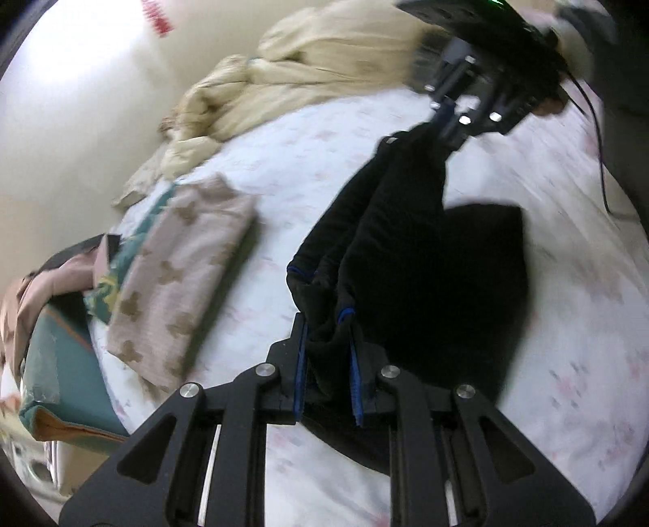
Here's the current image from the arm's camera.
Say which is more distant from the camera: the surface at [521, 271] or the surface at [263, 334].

the surface at [263, 334]

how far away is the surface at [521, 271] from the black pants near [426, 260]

0.136m

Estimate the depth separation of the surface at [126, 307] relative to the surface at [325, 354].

0.179m

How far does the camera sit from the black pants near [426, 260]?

0.185m

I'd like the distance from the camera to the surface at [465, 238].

0.246m

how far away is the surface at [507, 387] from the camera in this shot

0.163m

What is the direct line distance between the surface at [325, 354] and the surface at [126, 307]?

0.352m

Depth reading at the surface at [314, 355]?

0.102m

